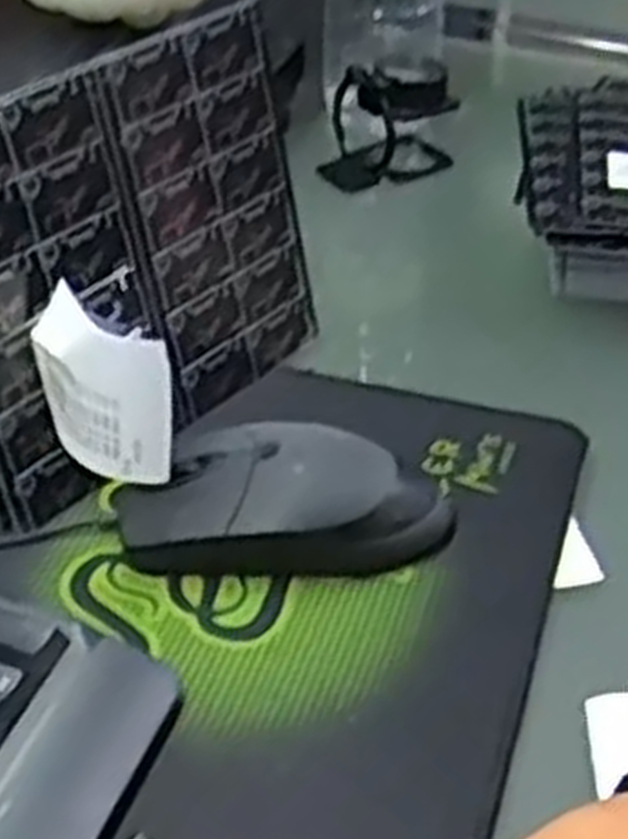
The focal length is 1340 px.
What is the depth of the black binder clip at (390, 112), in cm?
71.8
